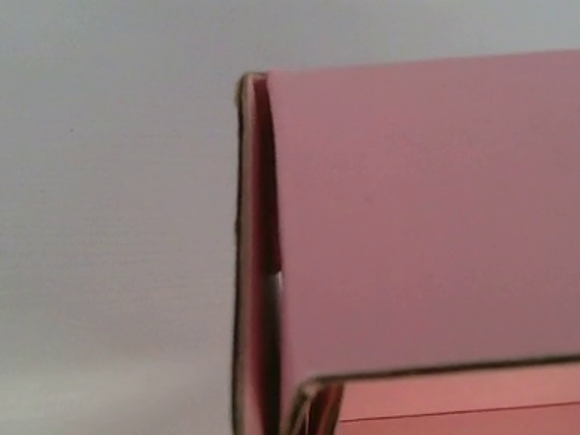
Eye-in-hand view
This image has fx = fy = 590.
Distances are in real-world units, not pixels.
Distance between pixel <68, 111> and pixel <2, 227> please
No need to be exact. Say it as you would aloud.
Five centimetres.

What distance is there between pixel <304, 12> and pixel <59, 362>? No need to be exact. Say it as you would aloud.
Twenty-one centimetres.

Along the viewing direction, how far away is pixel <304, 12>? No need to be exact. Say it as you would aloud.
Thirty-one centimetres.

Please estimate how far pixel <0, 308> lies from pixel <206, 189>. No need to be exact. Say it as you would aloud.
Nine centimetres.

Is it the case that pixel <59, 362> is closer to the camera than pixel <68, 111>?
Yes.

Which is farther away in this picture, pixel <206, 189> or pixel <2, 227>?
Pixel <206, 189>.

